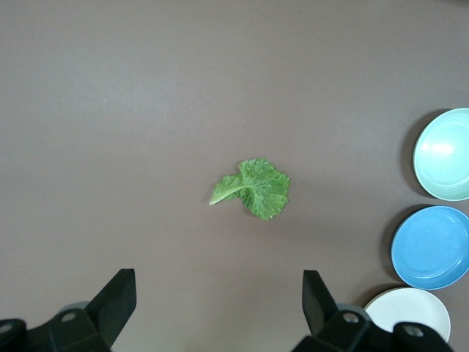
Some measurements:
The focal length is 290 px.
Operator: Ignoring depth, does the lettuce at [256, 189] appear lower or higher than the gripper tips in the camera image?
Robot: In the camera image, the lettuce at [256, 189] appears higher than the gripper tips.
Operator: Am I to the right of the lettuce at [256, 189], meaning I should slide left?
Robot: no
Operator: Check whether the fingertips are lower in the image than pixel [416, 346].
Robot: No.
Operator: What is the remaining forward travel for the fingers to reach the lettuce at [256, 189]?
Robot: It's 43.7 centimetres.
